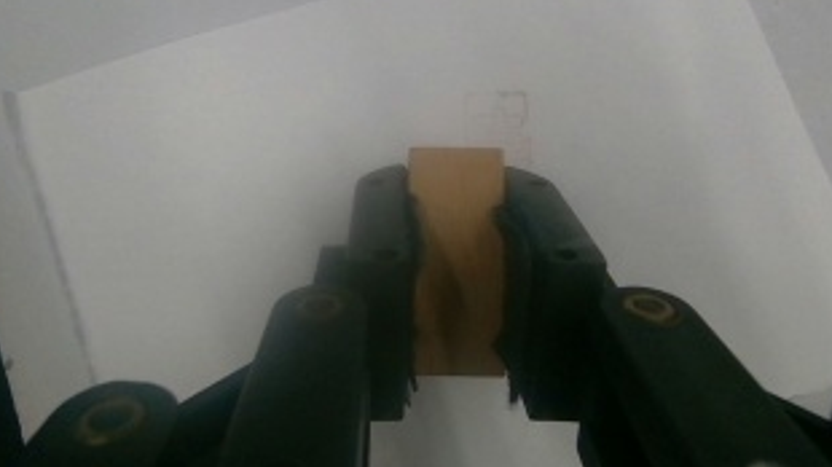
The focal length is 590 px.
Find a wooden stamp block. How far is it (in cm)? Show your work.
Pixel: (457, 261)
Endpoints: (457, 148), (457, 374)
Apparent span = 374 − 148 = 226 px
Actual span ≈ 3.6 cm
Distance from the camera = focal length × actual span ÷ apparent span = 590 × 3.6 ÷ 226 = 9.4 cm
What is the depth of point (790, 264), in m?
0.12
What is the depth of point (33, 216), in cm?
10.9
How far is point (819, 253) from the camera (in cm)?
11.7
